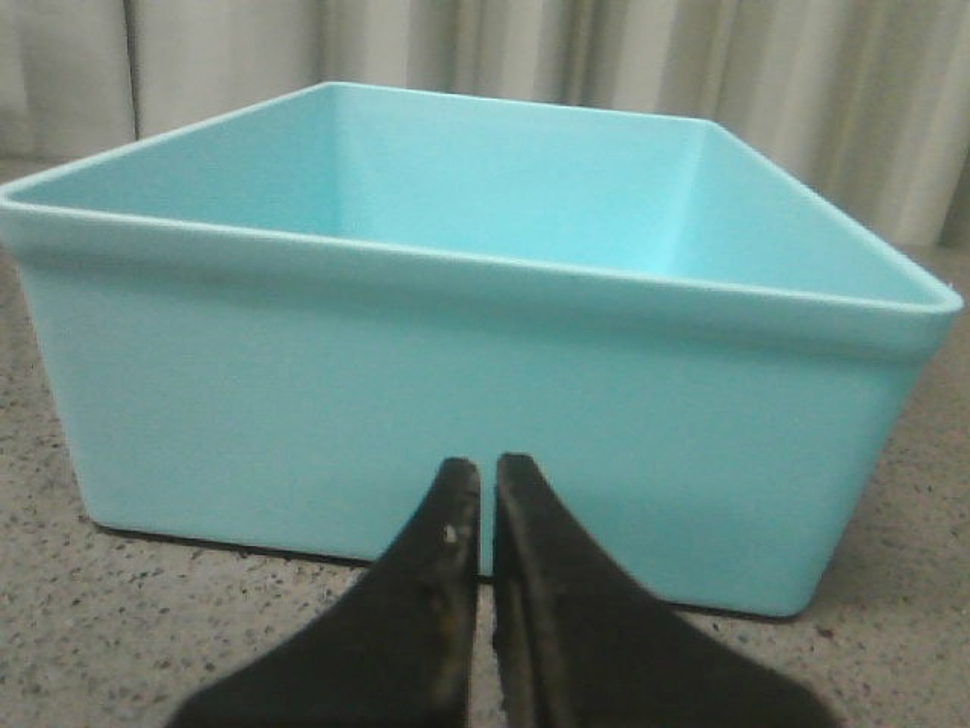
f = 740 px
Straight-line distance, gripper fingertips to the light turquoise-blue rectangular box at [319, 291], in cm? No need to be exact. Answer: About 9 centimeters.
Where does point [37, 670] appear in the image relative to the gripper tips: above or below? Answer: Below.
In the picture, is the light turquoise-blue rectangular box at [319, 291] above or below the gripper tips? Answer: Above.
